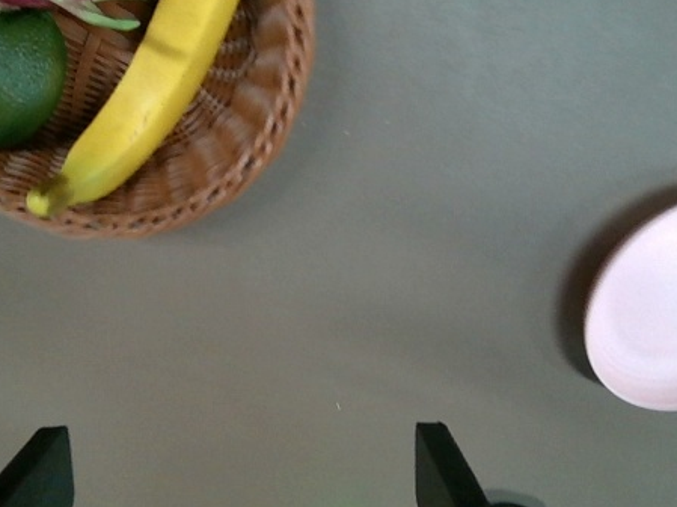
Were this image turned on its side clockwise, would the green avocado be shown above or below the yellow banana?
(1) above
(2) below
1
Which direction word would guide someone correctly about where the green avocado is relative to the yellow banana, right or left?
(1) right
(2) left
2
